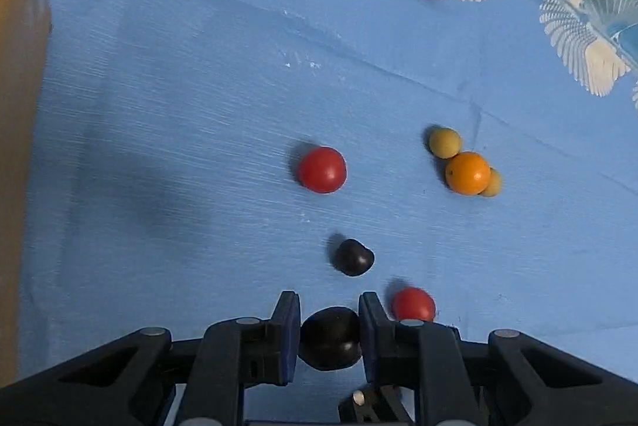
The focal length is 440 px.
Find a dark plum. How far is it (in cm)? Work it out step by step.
Pixel: (331, 344)
Edges: (328, 308), (330, 371)
Size in pixels = sqrt((330 - 328)^2 + (371 - 308)^2) = 63 px
Actual size: about 2.1 cm
Distance from the camera = focal length * actual size / size in pixels = 440 * 2.1 / 63 = 14.7 cm
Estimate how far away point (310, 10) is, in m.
0.31
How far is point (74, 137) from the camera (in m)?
0.23
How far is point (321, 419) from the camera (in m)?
0.29
